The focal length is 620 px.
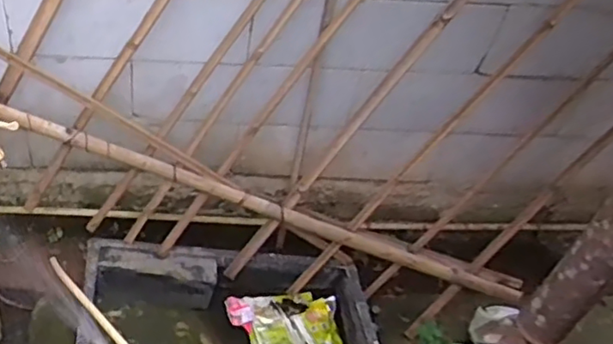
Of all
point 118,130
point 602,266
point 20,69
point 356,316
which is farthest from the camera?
point 356,316

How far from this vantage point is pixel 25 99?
5.225ft

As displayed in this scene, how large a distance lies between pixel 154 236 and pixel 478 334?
93.5 centimetres

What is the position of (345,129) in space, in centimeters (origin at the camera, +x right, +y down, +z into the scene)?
(9.4, -11.5, 174.6)

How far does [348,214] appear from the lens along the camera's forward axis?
2025mm

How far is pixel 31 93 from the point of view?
1585 millimetres

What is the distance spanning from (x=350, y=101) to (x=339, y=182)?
342 millimetres

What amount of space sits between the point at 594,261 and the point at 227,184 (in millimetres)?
805

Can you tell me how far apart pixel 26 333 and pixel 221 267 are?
566mm

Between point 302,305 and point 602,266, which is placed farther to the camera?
point 302,305

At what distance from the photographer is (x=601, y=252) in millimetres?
1204

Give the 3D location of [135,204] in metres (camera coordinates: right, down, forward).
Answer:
(-0.546, 0.104, 1.920)

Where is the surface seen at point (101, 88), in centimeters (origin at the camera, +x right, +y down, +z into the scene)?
(-50.6, -20.7, 147.9)

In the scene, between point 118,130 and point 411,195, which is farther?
point 411,195

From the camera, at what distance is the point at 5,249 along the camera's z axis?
1915 millimetres

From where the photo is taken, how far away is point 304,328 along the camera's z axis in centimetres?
179.6

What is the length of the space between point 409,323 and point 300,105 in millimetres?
742

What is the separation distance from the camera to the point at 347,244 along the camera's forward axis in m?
1.757

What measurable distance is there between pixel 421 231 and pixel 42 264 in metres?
1.233

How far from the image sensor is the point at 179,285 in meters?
1.665

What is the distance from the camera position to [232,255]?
1723mm

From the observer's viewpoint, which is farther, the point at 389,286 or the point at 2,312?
the point at 389,286

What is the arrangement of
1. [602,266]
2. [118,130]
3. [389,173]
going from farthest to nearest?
1. [389,173]
2. [118,130]
3. [602,266]
